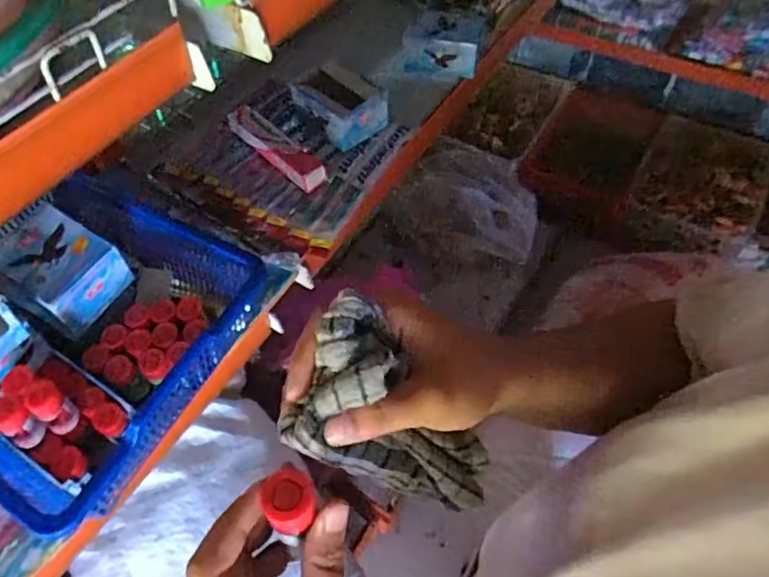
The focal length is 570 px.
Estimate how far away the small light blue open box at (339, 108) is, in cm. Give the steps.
Edges: (315, 70), (373, 136)
Actual span ≈ 11.1 cm
Apparent span = sqrt((373 - 315)^2 + (136 - 70)^2) = 88 px
Depth = focal length * actual span / apparent span = 570 * 11.1 / 88 = 71.9 cm
